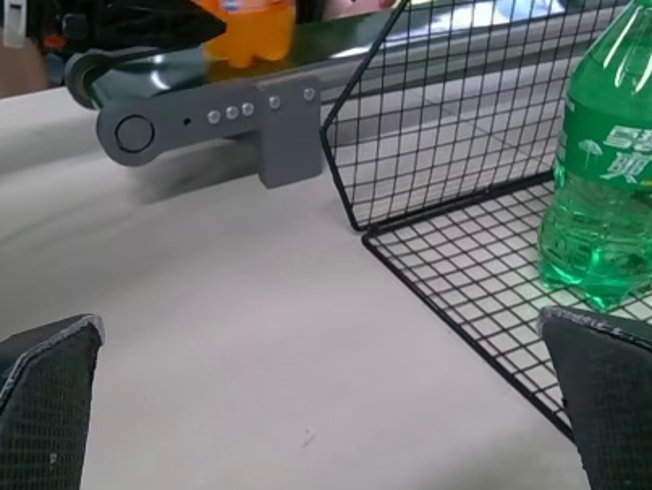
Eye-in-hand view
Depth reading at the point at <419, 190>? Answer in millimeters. ~406 mm
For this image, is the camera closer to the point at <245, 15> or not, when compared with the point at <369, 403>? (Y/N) N
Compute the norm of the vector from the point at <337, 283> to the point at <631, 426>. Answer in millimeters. ~249 mm
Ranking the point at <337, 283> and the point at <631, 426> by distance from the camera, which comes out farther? the point at <337, 283>
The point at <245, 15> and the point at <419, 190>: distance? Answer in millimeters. ~148 mm
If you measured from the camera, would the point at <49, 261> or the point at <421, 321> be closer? the point at <421, 321>
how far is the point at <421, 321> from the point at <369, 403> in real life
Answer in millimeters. ~59 mm
